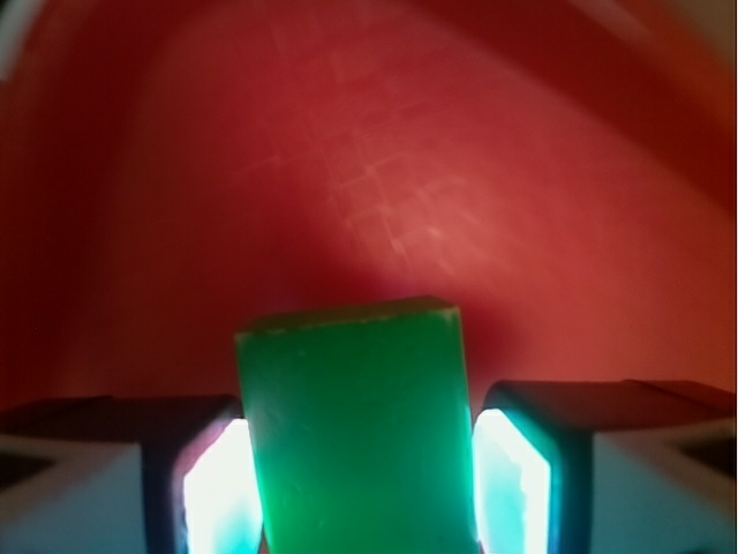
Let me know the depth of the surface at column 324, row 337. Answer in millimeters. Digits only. 69
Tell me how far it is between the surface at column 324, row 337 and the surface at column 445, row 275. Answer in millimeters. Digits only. 50
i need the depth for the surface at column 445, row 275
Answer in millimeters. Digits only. 106
